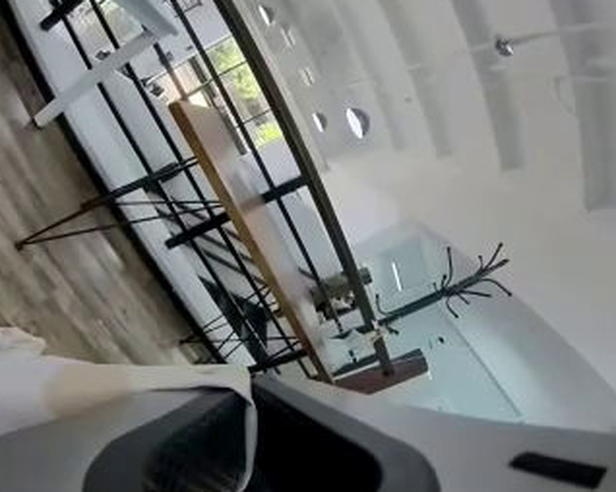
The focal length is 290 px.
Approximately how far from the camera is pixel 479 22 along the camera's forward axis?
109.66 inches

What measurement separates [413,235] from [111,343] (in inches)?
175.16

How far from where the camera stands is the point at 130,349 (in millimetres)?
1055

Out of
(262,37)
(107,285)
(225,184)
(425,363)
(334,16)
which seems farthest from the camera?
(262,37)

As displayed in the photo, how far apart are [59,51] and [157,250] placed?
123.6cm

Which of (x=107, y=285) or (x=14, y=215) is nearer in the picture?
(x=14, y=215)

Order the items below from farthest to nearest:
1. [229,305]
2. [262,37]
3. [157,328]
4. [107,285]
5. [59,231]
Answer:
[262,37] > [229,305] > [157,328] > [107,285] > [59,231]

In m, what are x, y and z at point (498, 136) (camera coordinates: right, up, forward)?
(2.586, 1.413, 3.564)

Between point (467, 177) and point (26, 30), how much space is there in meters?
5.095

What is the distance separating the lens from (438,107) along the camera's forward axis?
4257 millimetres

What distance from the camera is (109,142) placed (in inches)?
48.37

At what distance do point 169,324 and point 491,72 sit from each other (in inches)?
168.22

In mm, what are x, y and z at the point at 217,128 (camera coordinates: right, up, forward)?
(-286, 388, 885)

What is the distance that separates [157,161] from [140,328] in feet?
2.890

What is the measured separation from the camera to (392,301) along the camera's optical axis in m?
5.017

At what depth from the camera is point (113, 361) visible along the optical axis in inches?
36.72

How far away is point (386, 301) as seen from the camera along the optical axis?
5.024 m

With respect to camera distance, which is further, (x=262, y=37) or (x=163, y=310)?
(x=262, y=37)

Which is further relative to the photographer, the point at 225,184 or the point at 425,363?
the point at 425,363

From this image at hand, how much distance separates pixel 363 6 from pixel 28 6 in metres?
5.063

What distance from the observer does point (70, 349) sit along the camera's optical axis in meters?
0.760

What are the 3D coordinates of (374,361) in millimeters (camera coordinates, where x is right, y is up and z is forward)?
(518, -862, 2155)

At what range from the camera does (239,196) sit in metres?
0.736
